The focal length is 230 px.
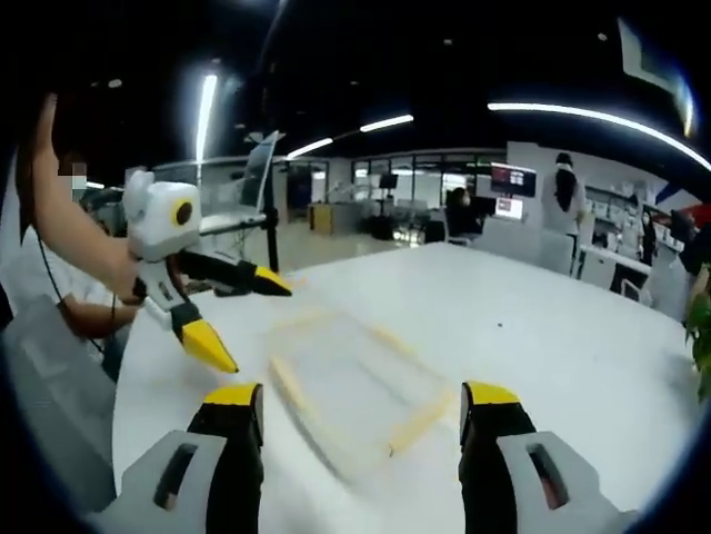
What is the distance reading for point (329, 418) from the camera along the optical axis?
0.677ft

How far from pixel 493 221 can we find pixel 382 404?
1024 millimetres

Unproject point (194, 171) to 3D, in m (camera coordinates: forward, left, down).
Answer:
(4.027, 3.742, -2.347)

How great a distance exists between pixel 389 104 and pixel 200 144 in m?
4.065

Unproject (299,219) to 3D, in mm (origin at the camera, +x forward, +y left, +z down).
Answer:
(5353, 1421, -1309)

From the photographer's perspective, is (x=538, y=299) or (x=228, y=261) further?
(x=538, y=299)

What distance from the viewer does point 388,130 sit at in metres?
4.888

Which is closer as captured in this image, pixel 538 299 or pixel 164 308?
pixel 164 308

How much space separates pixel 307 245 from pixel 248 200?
373.3 cm

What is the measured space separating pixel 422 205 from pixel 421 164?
3.899 ft

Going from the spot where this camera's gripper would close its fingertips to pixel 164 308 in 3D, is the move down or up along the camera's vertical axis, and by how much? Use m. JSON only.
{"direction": "up", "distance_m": 0.028}

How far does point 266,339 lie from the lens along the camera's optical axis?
0.331 meters

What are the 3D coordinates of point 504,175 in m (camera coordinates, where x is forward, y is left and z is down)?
(2.518, -1.948, -1.337)

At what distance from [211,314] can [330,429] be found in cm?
33.3

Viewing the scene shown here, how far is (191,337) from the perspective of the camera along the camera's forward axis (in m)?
0.137

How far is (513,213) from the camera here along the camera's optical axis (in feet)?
8.606

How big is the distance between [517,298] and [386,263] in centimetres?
40.3

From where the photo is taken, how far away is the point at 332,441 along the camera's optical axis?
0.590 feet

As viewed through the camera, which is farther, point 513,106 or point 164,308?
point 513,106

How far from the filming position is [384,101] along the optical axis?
3472mm

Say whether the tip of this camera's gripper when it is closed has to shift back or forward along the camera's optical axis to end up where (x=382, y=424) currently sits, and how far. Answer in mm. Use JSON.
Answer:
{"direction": "forward", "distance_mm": 73}

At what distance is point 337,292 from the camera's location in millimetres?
518

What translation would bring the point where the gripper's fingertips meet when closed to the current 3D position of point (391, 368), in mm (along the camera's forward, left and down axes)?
(156, -30, 65)

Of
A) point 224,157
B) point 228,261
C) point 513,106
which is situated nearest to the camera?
point 228,261

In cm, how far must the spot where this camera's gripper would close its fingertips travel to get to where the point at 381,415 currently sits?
12.3

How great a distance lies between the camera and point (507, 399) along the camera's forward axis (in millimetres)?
82

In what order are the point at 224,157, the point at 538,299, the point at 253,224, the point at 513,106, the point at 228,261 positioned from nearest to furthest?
the point at 228,261, the point at 538,299, the point at 253,224, the point at 513,106, the point at 224,157
